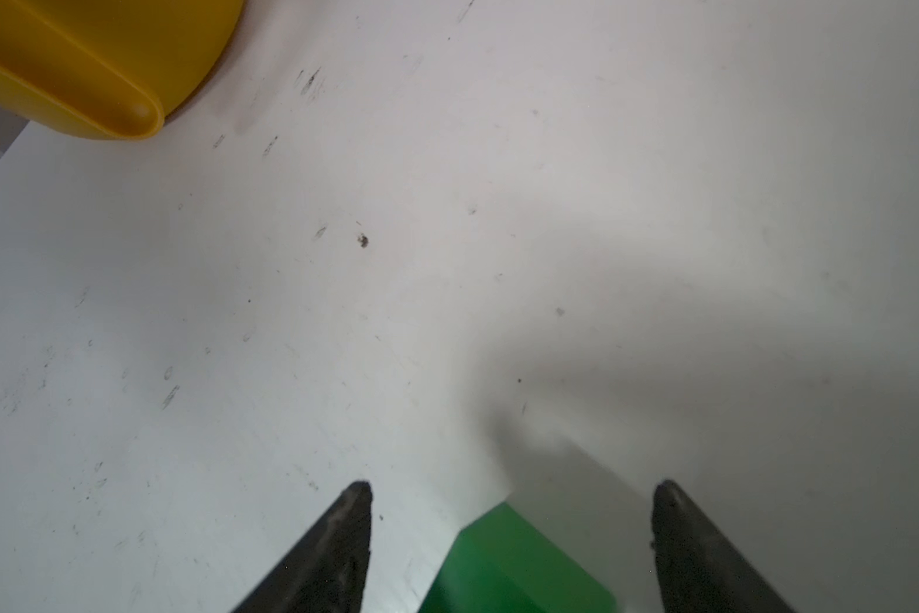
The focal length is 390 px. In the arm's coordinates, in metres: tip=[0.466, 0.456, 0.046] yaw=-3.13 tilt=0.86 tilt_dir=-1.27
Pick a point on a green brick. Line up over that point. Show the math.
Green brick: at (513, 575)
Spot straight below the gripper: (542, 488)
Gap right in the picture ≈ -0.001 m
Gap up in the picture ≈ -0.015 m
Picture right, in the arm's axes = (cos(yaw), sin(yaw)) = (cos(-3.13), sin(-3.13)) = (-1.000, -0.012)
Picture up, in the arm's axes = (-sin(yaw), cos(yaw)) = (0.012, -1.000)
Move = gap right · picture right + gap up · picture up = -0.001 · (-1.000, -0.012) + (-0.015) · (0.012, -1.000) = (0.001, 0.015) m
New position = tip + move = (0.466, 0.456) + (0.001, 0.015) = (0.467, 0.471) m
Length of the move = √(0.001² + 0.015²) = 0.015 m
Lined up before moving (within 0.02 m)? 0.015 < 0.02, so yes
